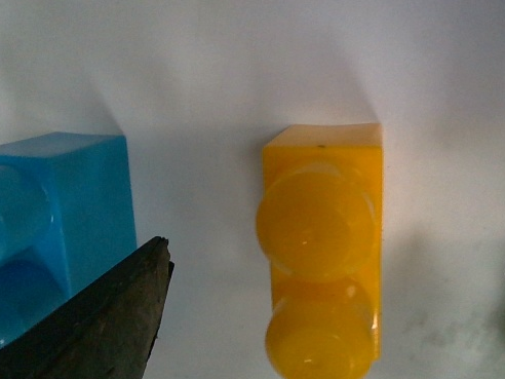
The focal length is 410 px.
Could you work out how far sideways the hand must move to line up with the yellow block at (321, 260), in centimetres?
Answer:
left by 0.4
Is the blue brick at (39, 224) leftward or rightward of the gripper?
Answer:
left
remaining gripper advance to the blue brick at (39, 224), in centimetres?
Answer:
2.2
